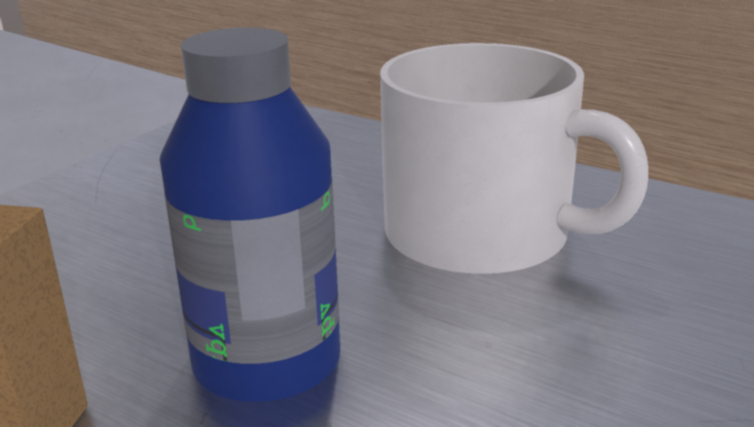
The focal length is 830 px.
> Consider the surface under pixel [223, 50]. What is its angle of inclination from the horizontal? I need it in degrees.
0
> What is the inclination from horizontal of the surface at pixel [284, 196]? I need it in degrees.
90
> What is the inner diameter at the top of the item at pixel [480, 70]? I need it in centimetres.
7.4
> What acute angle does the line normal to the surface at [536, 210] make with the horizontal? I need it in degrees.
1
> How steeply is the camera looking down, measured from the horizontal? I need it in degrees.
27
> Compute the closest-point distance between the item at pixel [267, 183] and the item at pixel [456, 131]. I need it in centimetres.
5.5
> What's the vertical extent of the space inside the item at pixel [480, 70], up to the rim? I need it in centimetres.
6.8
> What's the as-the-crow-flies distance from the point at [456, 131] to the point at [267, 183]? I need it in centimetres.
9.6
